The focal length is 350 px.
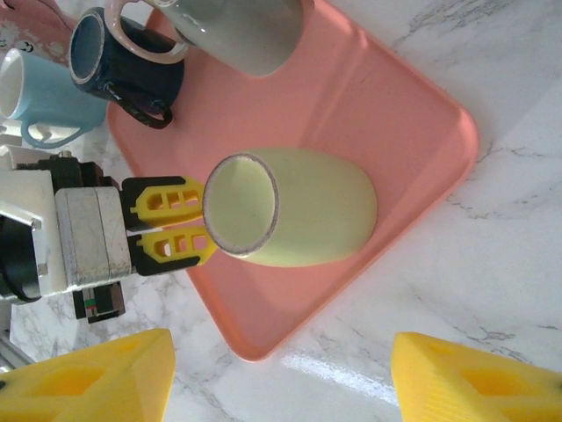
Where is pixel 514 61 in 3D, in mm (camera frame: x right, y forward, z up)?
(141, 206, 91)

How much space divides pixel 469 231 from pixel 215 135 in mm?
245

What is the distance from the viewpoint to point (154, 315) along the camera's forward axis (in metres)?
0.403

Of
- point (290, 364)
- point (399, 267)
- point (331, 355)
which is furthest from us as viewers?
point (290, 364)

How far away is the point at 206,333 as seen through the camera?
0.352m

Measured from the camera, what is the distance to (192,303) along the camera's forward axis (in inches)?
14.42

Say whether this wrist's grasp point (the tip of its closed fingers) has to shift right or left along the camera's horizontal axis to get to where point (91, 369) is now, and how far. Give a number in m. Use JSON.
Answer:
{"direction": "left", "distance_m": 0.039}

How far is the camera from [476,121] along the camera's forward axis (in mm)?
217

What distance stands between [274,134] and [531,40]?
0.188 metres

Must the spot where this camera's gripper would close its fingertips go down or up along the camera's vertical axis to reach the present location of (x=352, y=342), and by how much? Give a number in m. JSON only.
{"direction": "down", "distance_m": 0.061}

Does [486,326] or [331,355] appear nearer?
[486,326]

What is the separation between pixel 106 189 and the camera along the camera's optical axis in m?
0.202

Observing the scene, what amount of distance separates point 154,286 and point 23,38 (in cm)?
38.1

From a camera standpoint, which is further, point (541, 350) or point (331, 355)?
point (331, 355)

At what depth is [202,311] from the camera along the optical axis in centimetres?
35.7

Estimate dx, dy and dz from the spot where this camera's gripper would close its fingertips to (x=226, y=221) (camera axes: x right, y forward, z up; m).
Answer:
(-0.032, 0.105, 0.032)

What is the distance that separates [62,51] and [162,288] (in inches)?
15.24

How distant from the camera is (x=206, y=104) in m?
0.358

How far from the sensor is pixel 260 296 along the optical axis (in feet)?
1.018

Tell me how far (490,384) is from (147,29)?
1.323ft

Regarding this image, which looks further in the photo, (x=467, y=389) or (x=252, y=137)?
(x=252, y=137)

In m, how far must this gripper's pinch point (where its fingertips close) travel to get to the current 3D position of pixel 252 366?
0.248

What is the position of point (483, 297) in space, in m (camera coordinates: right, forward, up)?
(0.125, 0.212, -0.052)

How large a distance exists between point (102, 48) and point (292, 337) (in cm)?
31.2

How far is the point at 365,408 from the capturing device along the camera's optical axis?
0.831 feet

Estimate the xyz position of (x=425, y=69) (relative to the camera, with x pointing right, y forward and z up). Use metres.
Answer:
(0.099, 0.236, 0.099)

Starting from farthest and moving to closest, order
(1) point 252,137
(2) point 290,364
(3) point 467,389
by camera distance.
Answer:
1. (1) point 252,137
2. (2) point 290,364
3. (3) point 467,389
